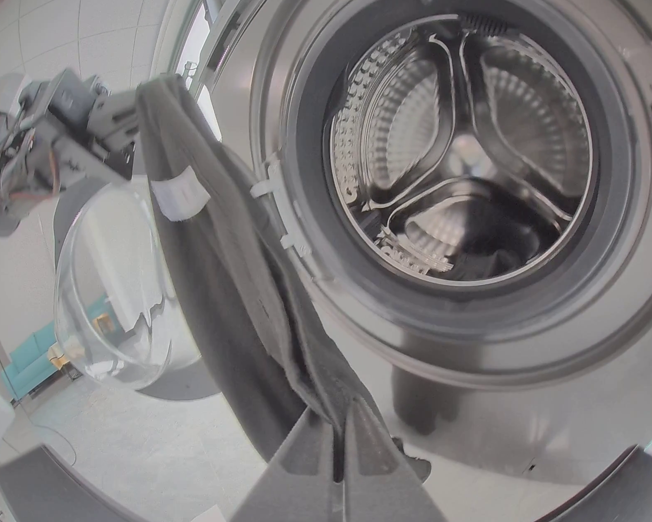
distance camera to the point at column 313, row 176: 26.4 centimeters
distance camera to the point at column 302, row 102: 20.3 centimeters
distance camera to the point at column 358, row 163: 49.9 centimeters
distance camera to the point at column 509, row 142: 26.9 centimeters
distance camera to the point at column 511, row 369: 14.8 centimeters
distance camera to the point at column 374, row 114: 42.9 centimeters
